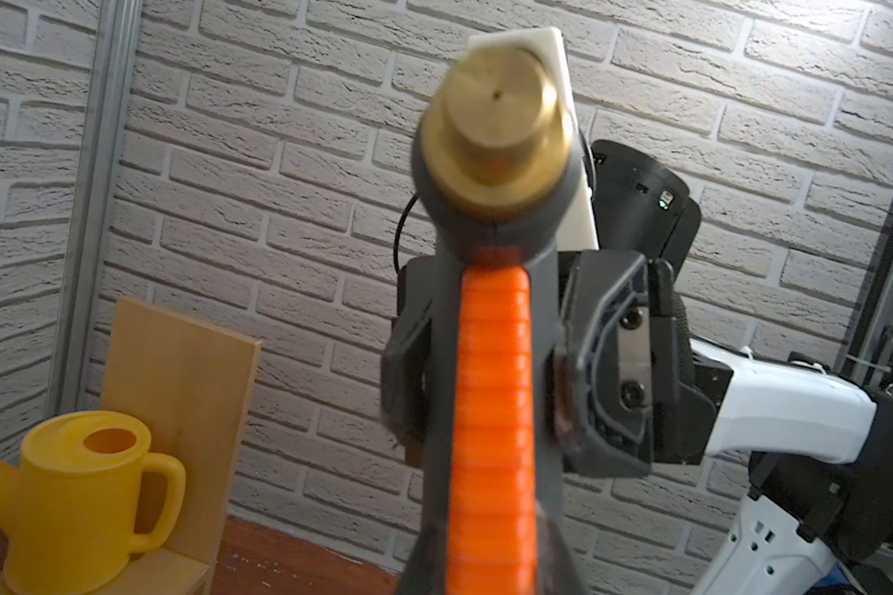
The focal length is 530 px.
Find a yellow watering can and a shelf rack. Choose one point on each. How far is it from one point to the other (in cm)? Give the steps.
Yellow watering can: at (71, 505), depth: about 44.8 cm
Shelf rack: at (180, 389), depth: about 51.3 cm
Difference across the image: about 9.1 cm
Depth difference = 51.3 - 44.8 = 6.5 cm
Distance = sqrt(difference across the image^2 + depth difference^2) = sqrt(9.1^2 + 6.5^2) = 11.2 cm
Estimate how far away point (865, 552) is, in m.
0.417
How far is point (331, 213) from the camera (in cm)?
70.7
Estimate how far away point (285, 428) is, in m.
0.757
